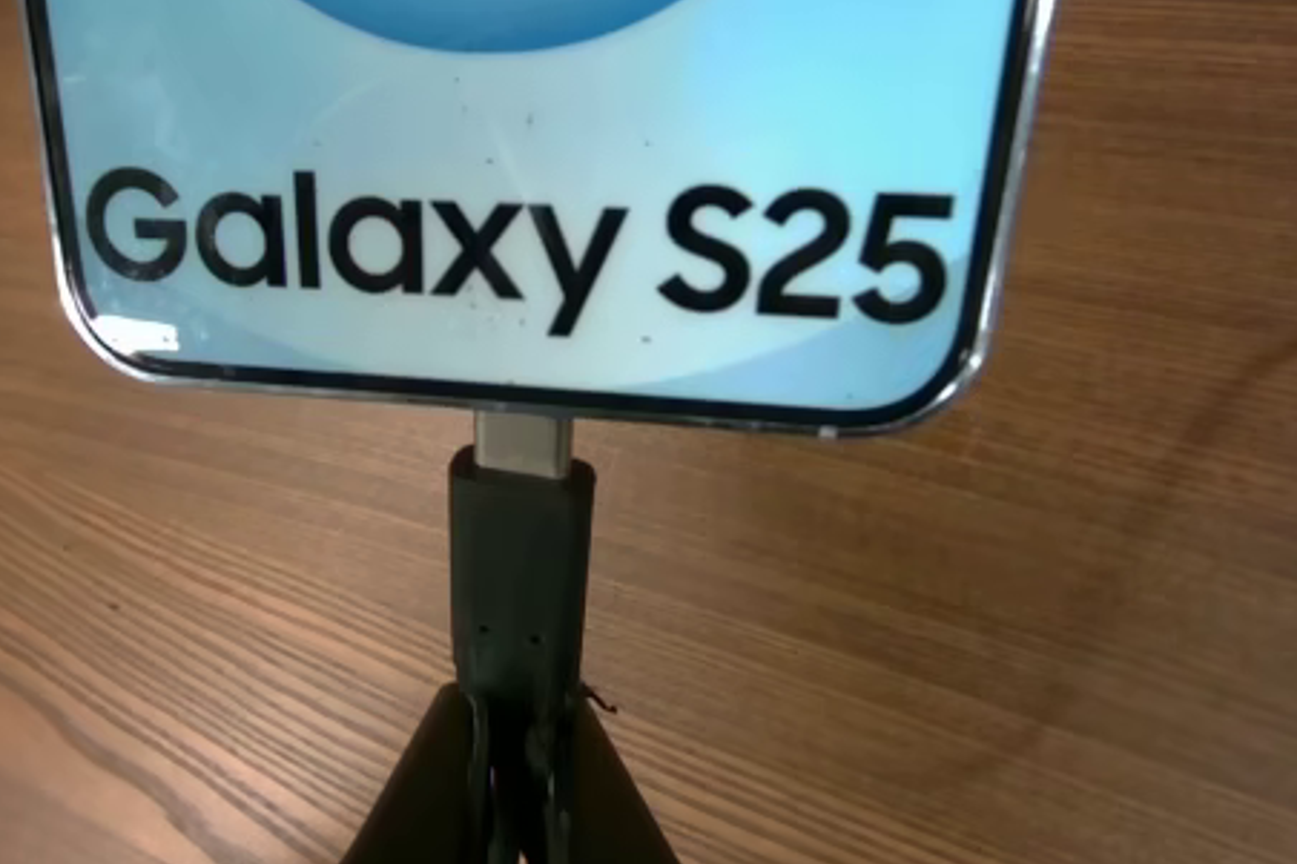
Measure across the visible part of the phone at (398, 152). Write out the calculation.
Physical size ≈ 6.8 cm
Endpoints: (47, 152), (1022, 152)
Apparent size = 1022 − 47 = 975 px
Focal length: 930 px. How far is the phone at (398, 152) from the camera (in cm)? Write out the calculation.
Depth = focal length × physical size / apparent size = 930 × 6.8 / 975 = 6.5 cm
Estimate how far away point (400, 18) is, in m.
0.06
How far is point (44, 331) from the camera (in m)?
0.49
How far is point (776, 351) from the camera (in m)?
0.07
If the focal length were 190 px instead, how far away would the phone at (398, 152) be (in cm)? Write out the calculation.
Depth = focal length × physical size / apparent size = 190 × 6.8 / 975 = 1.3 cm
